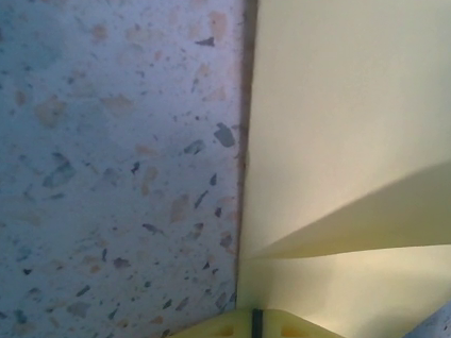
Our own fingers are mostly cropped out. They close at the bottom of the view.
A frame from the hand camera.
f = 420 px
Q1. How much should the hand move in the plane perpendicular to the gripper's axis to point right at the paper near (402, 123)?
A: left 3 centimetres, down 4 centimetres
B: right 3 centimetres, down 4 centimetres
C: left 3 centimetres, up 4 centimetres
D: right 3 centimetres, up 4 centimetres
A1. D

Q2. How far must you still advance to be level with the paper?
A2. 3 centimetres

